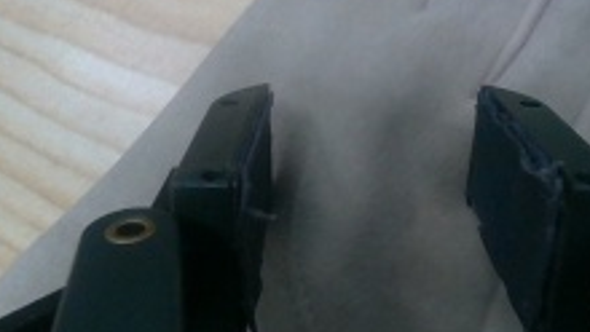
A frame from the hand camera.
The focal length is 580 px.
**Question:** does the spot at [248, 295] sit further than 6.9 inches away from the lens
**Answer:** nope

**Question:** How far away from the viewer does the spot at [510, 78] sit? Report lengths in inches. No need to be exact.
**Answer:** It's 4 inches away.

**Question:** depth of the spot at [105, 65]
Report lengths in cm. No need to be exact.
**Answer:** I'd estimate 14 centimeters.

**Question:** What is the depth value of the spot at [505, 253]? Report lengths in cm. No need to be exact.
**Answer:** The camera is 8 centimeters from the spot at [505, 253].

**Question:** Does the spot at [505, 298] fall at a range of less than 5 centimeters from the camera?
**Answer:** nope

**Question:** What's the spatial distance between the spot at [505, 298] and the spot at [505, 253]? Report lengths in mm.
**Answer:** 11 millimeters or so.

